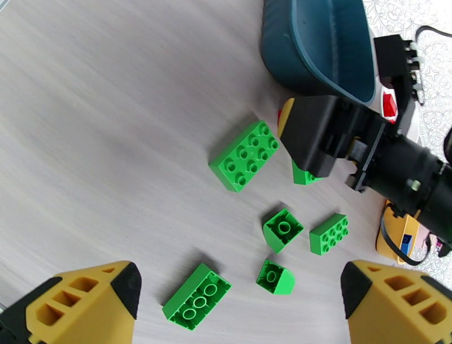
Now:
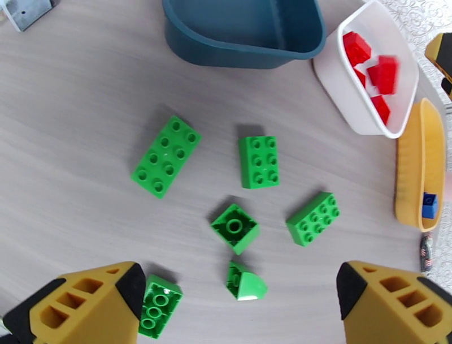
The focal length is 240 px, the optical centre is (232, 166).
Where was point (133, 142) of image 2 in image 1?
[218, 133]
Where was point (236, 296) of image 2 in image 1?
[272, 291]
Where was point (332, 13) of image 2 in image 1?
hidden
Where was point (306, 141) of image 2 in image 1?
[335, 169]
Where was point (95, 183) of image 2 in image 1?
[172, 162]
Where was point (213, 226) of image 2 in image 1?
[267, 224]
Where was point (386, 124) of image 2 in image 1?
hidden
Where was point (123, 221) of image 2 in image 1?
[191, 207]
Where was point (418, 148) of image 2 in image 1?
hidden
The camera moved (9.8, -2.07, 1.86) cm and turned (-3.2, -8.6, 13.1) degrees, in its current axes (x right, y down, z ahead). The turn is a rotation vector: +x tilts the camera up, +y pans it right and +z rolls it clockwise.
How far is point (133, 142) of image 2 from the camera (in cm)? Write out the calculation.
Match in image 1: (218, 133)
Lens distortion: too large to triangulate
Estimated depth ≈ 19.4 cm
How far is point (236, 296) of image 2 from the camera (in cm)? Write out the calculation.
Match in image 1: (272, 291)
Lens distortion: too large to triangulate
Estimated depth ≈ 20.3 cm
